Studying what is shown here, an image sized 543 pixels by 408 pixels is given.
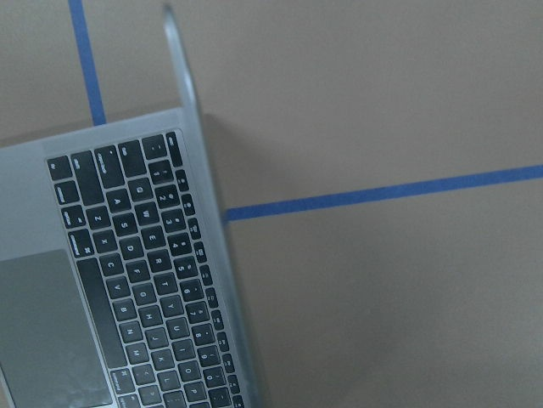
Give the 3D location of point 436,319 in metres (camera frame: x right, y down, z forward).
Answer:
(0.135, 0.093, 0.321)

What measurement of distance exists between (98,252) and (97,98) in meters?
0.117

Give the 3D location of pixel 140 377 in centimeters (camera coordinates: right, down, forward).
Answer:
(-10.3, 13.5, 30.8)

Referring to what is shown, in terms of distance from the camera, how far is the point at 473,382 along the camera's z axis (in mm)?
329

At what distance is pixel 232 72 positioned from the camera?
29.7cm

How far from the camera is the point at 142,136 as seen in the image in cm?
28.8

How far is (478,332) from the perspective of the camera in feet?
1.055

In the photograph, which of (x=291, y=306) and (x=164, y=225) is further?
(x=291, y=306)

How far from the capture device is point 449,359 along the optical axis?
0.326m

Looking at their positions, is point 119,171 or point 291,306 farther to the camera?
point 291,306

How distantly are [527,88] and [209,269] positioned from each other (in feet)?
0.893

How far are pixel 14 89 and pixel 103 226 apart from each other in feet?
0.419

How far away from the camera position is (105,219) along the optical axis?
0.291 metres

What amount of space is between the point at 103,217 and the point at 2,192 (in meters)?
0.076

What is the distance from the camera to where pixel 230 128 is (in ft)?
0.995

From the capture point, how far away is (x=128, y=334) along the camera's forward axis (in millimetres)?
303

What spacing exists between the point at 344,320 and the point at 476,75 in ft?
0.701

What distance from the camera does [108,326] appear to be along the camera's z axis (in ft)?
0.991

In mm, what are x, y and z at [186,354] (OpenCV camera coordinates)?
(-67, 116, 308)

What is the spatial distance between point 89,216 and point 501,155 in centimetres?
31.2
